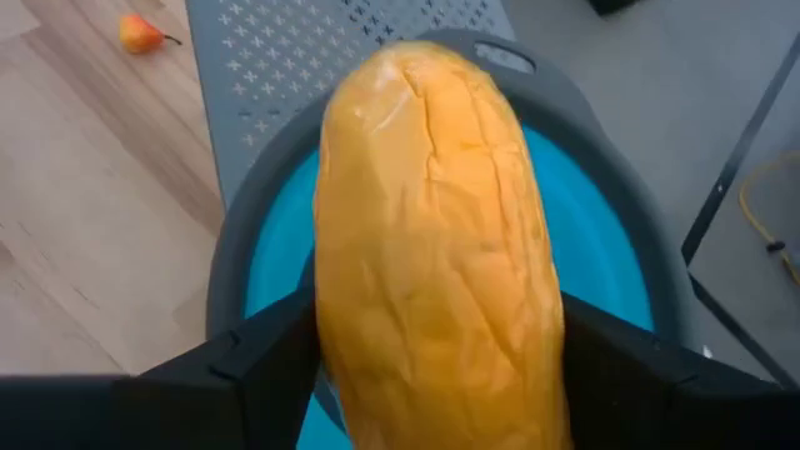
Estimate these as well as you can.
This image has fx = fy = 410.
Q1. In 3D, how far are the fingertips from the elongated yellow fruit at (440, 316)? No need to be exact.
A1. 0.04 meters

